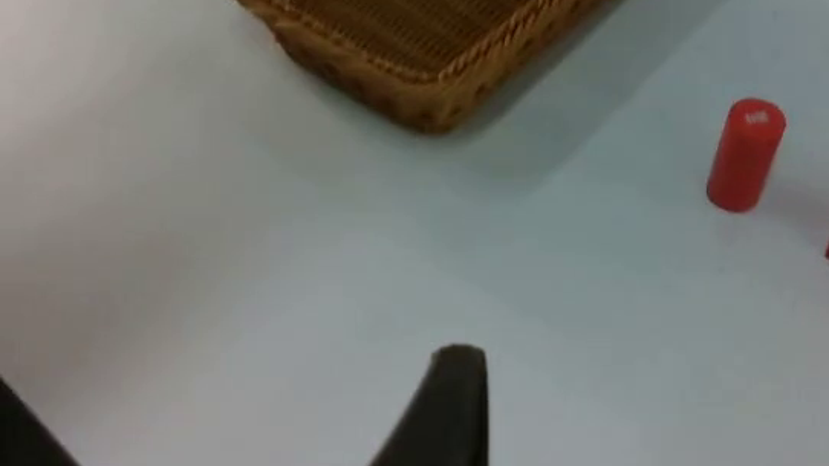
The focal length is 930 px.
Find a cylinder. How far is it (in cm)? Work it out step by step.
Pixel: (756, 121)
Edges: (719, 146), (771, 164)
Size in pixels = √((771 − 719)² + (164 − 146)²) = 55 px
Physical size ≈ 2.7 cm
Depth = focal length × physical size ÷ size in pixels = 930 × 2.7 ÷ 55 = 45.7 cm
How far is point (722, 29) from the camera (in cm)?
61.1
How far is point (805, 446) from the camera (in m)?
0.42
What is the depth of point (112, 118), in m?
0.56
